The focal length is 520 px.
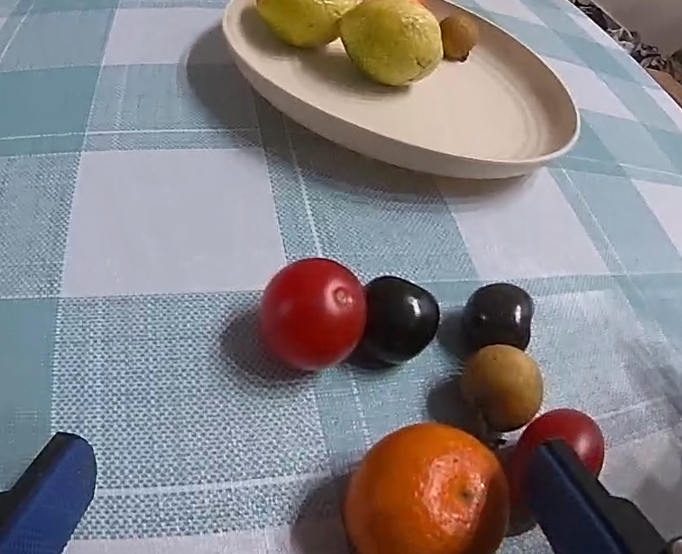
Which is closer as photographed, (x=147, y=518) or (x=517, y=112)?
(x=147, y=518)

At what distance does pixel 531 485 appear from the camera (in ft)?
0.372

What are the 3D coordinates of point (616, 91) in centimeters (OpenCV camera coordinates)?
(26.9, -18.0, 43.0)

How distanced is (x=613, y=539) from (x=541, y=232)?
0.201 m

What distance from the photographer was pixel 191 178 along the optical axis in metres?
0.217

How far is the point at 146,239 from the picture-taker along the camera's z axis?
191 mm

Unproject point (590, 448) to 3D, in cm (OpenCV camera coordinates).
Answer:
(7.9, 5.3, 14.2)

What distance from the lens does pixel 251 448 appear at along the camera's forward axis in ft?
0.496

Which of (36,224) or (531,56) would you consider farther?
(531,56)

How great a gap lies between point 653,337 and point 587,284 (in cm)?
4.6

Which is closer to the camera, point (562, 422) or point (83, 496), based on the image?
point (83, 496)

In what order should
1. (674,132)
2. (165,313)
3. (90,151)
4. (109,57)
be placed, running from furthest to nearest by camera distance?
(674,132) > (109,57) > (90,151) > (165,313)

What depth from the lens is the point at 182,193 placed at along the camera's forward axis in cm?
21.0

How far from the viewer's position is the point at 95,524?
0.124 m

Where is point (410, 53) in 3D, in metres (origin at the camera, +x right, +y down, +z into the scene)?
(0.039, -0.121, 0.262)

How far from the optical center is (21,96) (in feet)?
0.750

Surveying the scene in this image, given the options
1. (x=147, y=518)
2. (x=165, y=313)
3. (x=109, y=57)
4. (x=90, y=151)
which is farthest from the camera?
(x=109, y=57)

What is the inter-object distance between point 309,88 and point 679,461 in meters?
0.270

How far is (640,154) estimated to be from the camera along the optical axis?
0.355 m

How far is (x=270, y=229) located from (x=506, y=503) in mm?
137

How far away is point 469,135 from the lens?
0.292 meters

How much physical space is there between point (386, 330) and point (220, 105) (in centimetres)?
15.7

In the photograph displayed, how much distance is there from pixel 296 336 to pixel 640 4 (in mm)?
3213
